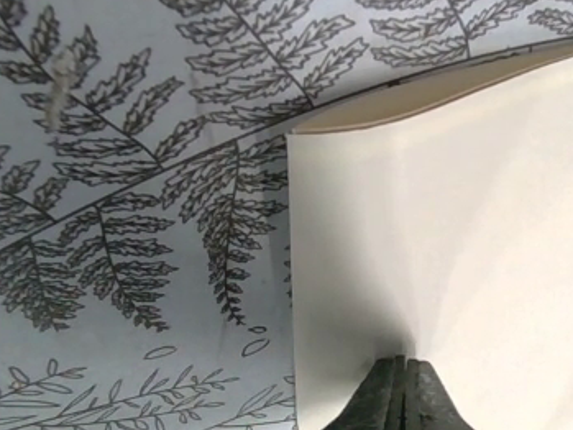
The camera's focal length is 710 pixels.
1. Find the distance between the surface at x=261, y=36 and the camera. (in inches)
3.5
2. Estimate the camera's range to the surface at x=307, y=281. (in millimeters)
117
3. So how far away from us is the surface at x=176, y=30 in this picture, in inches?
3.3
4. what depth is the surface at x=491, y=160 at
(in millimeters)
117
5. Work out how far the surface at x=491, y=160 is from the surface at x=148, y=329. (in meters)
0.062
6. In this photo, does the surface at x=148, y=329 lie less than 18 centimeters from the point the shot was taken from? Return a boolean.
True
